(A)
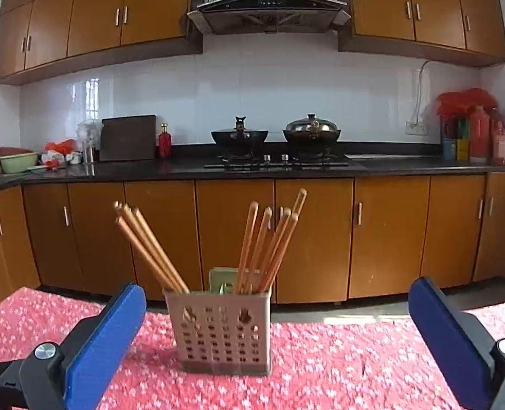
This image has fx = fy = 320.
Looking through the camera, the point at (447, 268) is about 1.52 m away.
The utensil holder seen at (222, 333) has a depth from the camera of 0.38 m.
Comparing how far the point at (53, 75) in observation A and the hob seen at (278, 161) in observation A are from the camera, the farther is the point at (53, 75) in observation A.
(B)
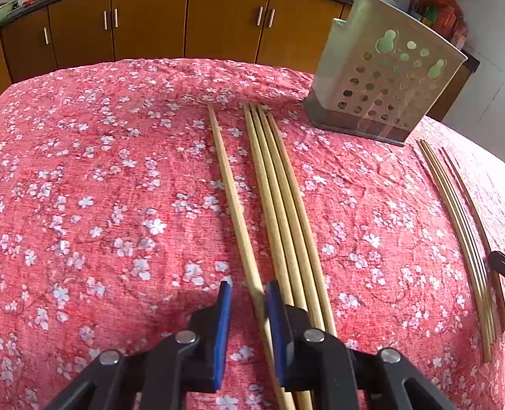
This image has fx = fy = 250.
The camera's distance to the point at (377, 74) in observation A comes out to 1.84 m.
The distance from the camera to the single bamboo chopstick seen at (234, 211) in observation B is 0.15 m.
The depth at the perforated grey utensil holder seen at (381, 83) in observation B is 0.19 m.
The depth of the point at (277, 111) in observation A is 1.93 m.
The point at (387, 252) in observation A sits 1.52 m from the camera.
